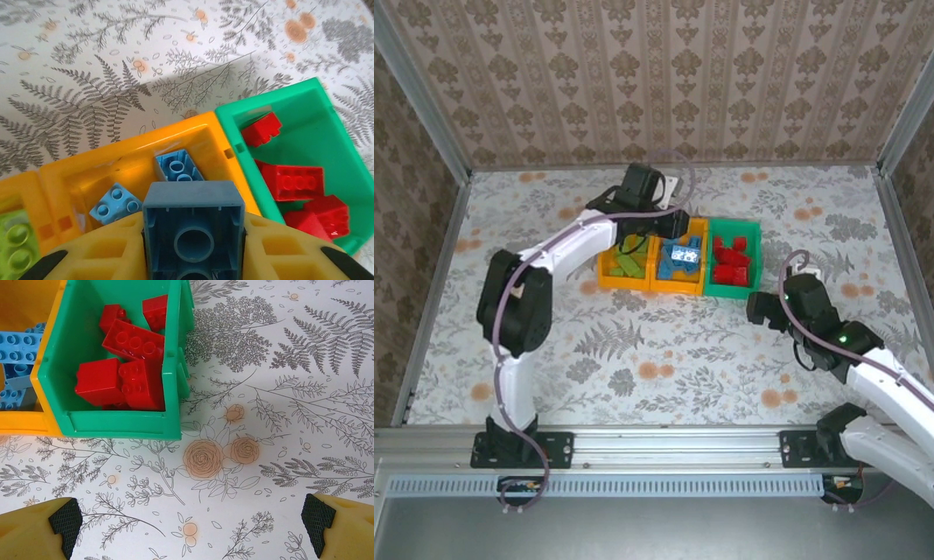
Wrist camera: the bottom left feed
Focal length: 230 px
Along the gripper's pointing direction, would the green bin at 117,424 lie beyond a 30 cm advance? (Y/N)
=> N
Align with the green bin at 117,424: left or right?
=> left
